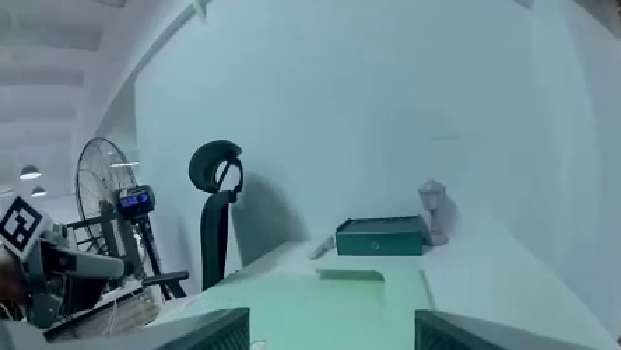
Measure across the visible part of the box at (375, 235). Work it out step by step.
True size ≈ 24.0 cm
Edges: (336, 235), (423, 235)
Size in pixels = 423 - 336 = 87 px
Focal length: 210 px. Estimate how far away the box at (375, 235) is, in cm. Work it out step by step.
Depth = focal length × true size / size in pixels = 210 × 24.0 / 87 = 57.9 cm
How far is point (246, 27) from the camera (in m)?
0.755
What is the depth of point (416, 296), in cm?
33.0
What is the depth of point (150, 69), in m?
1.135
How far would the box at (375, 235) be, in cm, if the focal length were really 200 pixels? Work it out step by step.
Depth = focal length × true size / size in pixels = 200 × 24.0 / 87 = 55.2 cm
